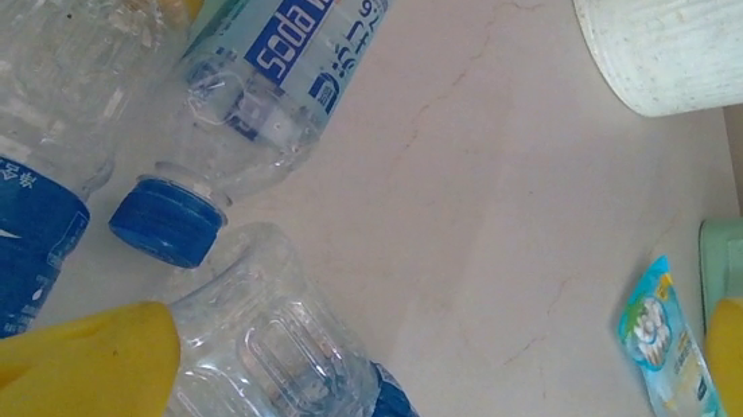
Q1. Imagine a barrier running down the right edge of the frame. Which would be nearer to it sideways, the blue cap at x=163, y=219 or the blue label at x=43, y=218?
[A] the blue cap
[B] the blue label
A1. [A] the blue cap

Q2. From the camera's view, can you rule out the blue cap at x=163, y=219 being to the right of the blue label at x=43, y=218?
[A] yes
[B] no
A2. [B] no

